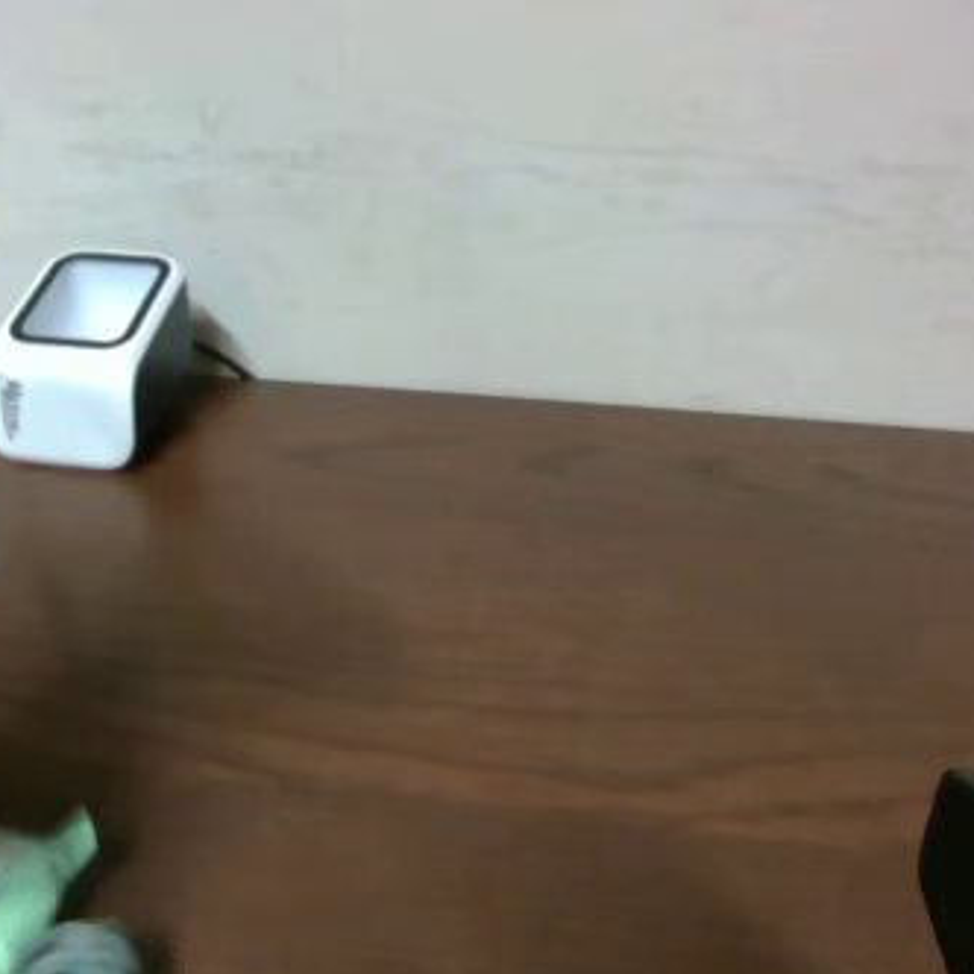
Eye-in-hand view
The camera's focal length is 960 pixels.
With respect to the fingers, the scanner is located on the left.
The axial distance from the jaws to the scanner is 0.402 m.
